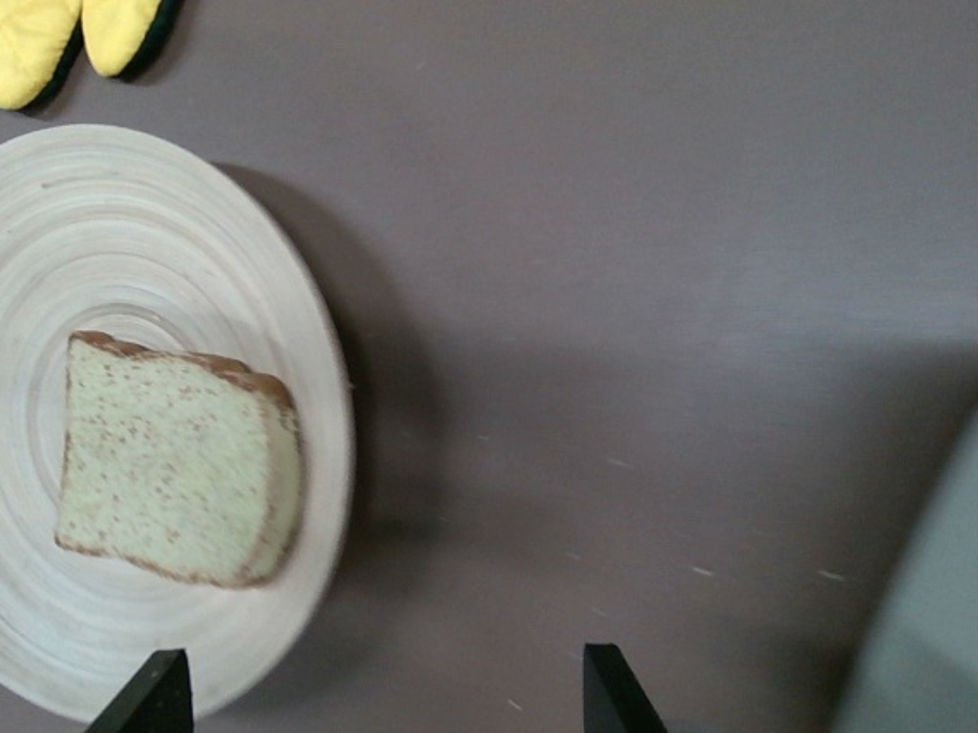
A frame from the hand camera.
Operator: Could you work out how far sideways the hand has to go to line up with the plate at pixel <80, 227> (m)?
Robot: Maybe 0.172 m left.
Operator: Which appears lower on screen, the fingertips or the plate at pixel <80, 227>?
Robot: The fingertips are lower in the photo.
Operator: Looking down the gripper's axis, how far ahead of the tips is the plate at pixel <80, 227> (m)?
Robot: Roughly 0.204 m.
